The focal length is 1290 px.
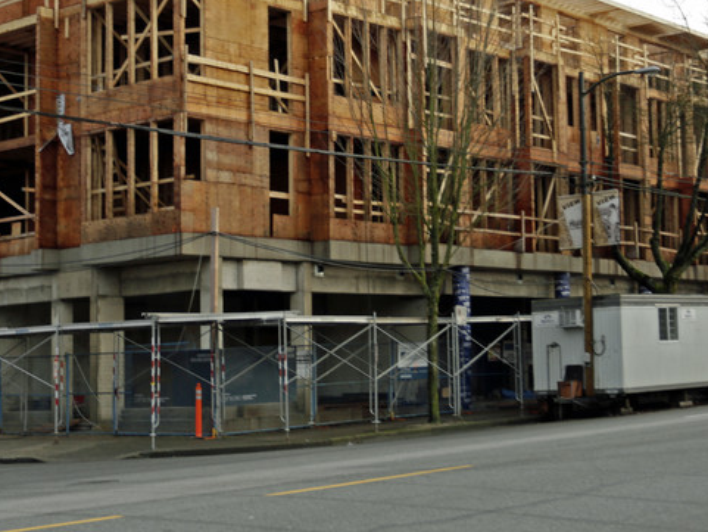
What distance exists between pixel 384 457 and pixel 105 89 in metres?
16.5

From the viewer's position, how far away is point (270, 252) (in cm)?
3256

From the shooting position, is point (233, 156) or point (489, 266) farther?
point (489, 266)

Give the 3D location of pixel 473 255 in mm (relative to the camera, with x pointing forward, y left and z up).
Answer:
(37937, -3427, 319)

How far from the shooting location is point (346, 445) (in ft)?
83.4

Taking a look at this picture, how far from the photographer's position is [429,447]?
2213cm

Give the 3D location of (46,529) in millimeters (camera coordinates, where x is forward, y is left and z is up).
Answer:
(11617, 2772, -2374)

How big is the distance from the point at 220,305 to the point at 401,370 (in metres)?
5.25

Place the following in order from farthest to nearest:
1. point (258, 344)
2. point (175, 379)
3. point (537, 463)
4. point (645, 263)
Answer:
point (645, 263), point (258, 344), point (175, 379), point (537, 463)

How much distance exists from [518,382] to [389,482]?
69.2 ft

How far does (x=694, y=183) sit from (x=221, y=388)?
78.2 ft

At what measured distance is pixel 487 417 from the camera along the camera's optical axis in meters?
32.4

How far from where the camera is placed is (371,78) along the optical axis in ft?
113

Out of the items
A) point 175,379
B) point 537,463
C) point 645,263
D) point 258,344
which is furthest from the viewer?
point 645,263

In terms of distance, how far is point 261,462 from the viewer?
20.8m

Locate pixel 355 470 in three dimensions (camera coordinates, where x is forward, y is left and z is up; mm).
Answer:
(17022, -5, -2641)

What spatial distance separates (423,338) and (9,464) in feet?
47.3

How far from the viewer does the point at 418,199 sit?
100 ft

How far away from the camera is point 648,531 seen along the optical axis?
430 inches

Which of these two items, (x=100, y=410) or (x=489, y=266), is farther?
(x=489, y=266)

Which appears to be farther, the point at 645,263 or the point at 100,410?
the point at 645,263

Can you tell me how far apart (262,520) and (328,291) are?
22.5 meters

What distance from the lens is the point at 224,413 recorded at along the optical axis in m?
28.9
